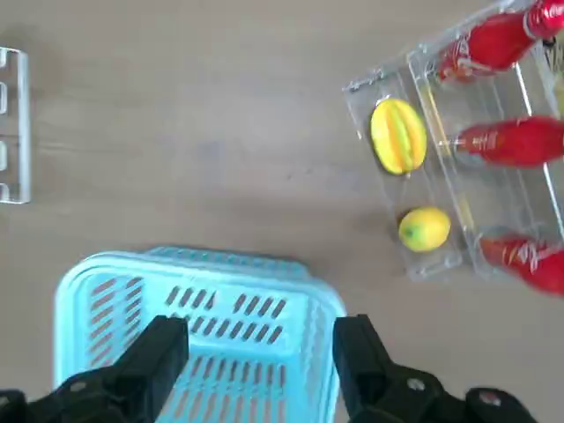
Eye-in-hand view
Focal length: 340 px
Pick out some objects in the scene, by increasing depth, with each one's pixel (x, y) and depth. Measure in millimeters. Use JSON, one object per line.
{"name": "red bottle", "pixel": [498, 42], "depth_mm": 294}
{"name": "red bottle", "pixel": [532, 141], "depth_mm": 308}
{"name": "red bottle", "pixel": [540, 264], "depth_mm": 343}
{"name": "yellow lemon", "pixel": [398, 134], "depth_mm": 450}
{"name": "yellow lemon", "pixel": [422, 229], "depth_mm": 464}
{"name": "clear plastic bin", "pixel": [15, 136], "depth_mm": 521}
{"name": "clear plastic bin", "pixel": [476, 199], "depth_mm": 525}
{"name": "light blue plastic basket", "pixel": [260, 328], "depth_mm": 564}

